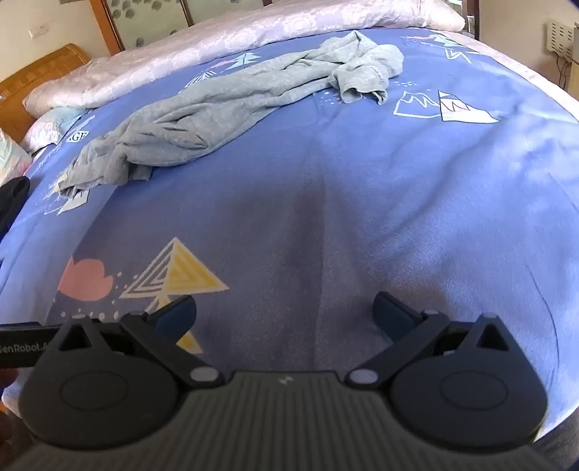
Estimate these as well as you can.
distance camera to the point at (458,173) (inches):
7.7
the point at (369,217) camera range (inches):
7.1
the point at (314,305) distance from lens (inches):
5.8
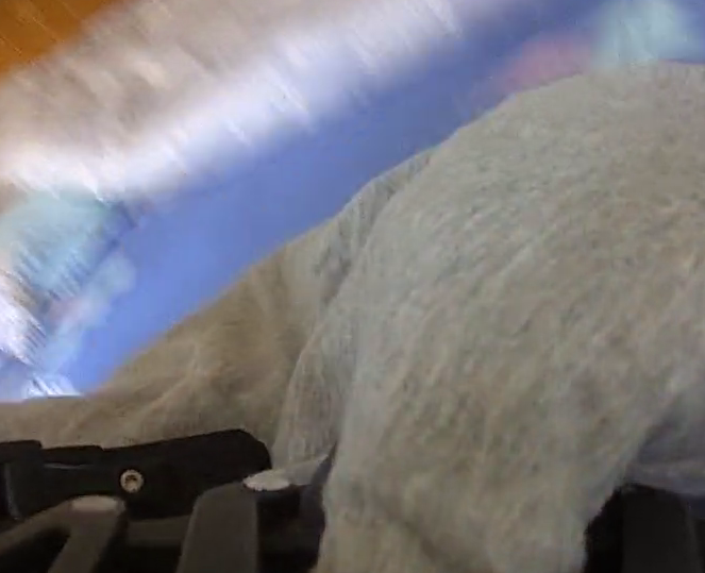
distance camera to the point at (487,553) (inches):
3.1
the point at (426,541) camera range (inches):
3.2
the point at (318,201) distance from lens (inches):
20.4
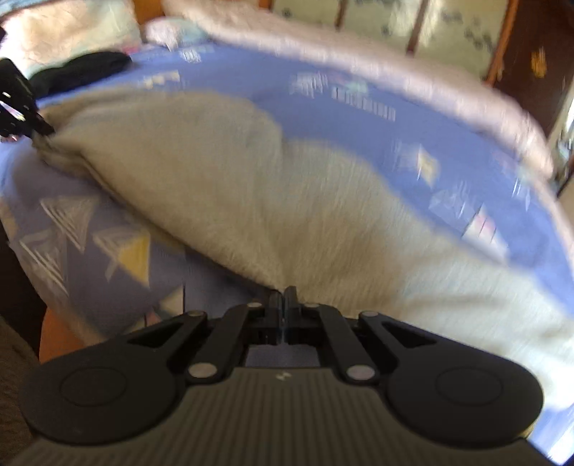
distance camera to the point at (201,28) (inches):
37.0
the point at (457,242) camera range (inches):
12.4
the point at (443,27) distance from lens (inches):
54.4
